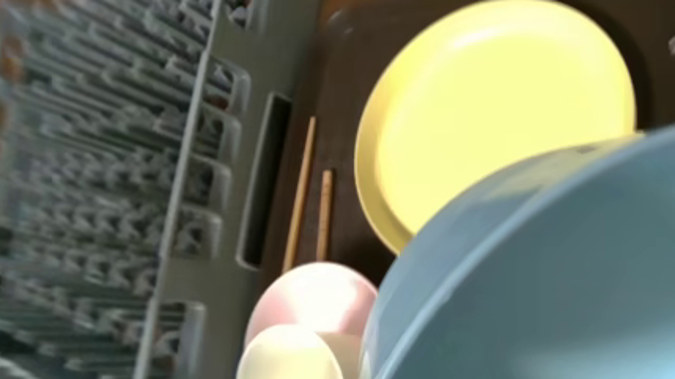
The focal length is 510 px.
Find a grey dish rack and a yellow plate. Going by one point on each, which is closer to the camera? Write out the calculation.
Grey dish rack: at (96, 257), depth ≈ 57.9 cm
Yellow plate: at (505, 88), depth ≈ 33.4 cm
Compare the depths: 33.4 < 57.9
Closer to the camera: yellow plate
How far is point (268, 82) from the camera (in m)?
0.427
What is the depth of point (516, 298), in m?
0.143
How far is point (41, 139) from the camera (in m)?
0.650
